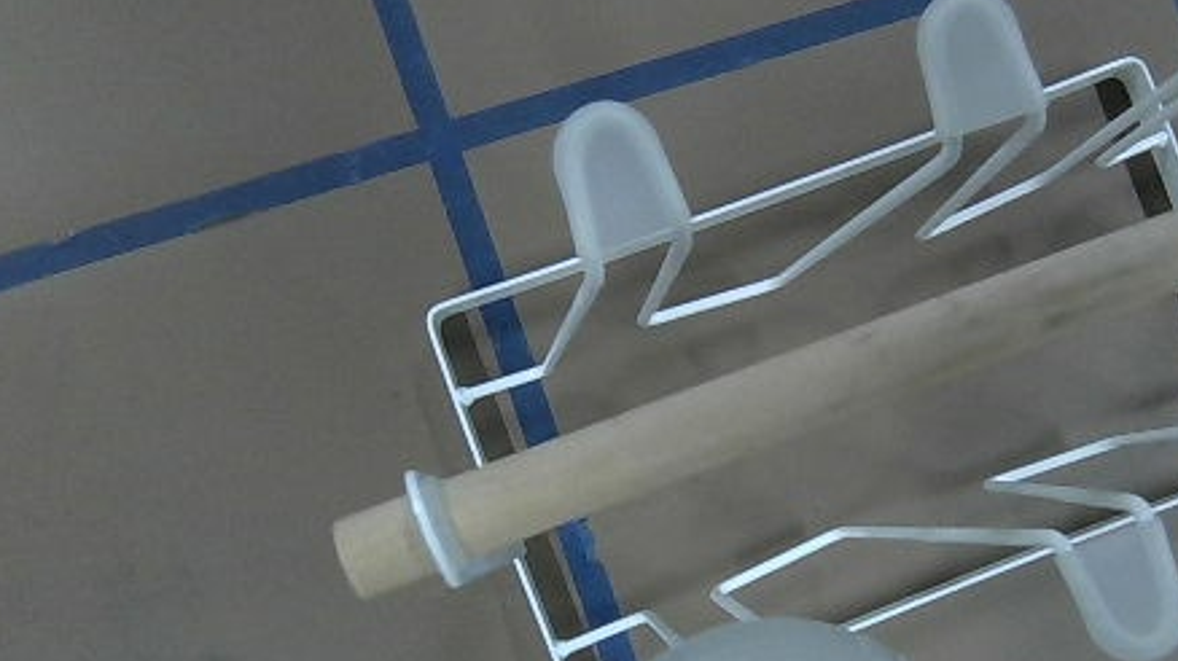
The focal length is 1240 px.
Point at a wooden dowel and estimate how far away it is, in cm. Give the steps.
Pixel: (1012, 345)
Endpoints: (1017, 270), (1043, 340)
Apparent span = sqrt((1043 - 1017)**2 + (340 - 270)**2) = 75 px
Real span ~ 1.2 cm
Distance = focal length * real span / apparent span = 1240 * 1.2 / 75 = 19.8 cm
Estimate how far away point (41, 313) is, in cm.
35.6
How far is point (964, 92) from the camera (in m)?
0.22
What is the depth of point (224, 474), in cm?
36.0
